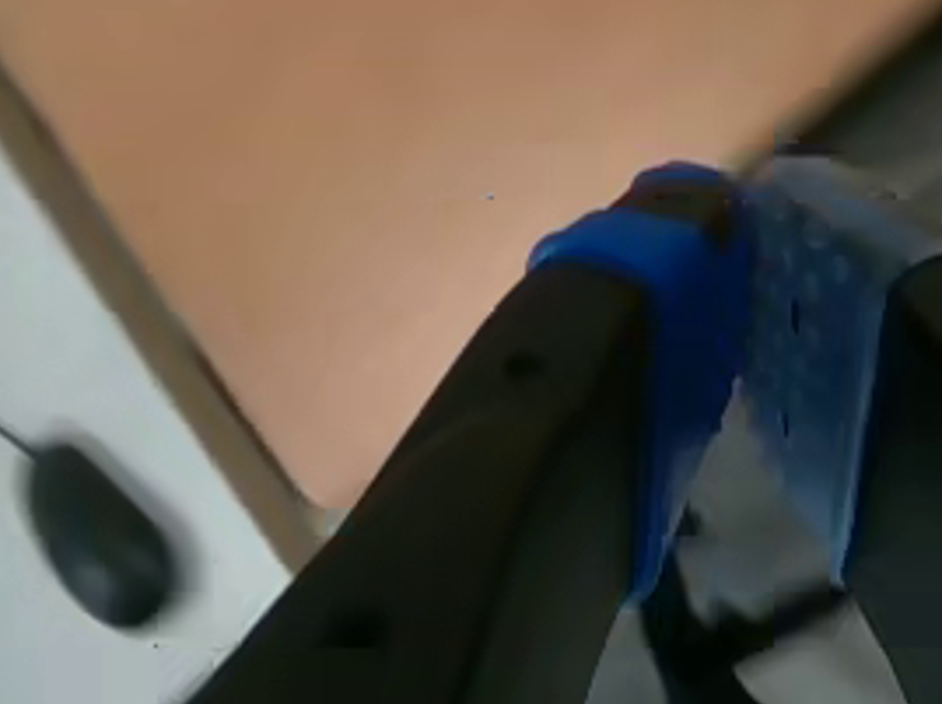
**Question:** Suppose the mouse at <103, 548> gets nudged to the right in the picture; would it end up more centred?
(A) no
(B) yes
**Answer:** B

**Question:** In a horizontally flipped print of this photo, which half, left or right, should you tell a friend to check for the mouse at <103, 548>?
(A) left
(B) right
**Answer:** B

